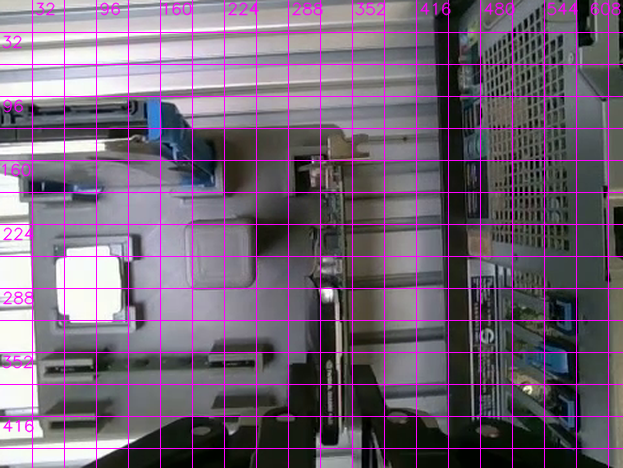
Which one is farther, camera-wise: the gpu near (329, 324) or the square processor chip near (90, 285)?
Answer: The square processor chip.
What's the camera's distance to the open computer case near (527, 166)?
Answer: 26.1 cm.
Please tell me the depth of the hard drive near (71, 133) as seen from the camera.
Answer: 19.9 cm.
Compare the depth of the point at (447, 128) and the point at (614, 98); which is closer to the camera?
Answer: The point at (614, 98).
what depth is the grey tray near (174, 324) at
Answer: 35.2 cm.
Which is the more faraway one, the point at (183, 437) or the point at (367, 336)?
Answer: The point at (367, 336).
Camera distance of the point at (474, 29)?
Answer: 31.5 cm.
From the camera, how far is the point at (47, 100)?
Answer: 35.3 cm.
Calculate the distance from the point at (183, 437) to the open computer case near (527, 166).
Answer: 22.2 cm.
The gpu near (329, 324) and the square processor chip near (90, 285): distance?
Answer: 16.5 cm.
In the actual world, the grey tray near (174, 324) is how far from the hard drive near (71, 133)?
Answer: 18.5 cm.
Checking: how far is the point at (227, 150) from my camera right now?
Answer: 32.9 cm.
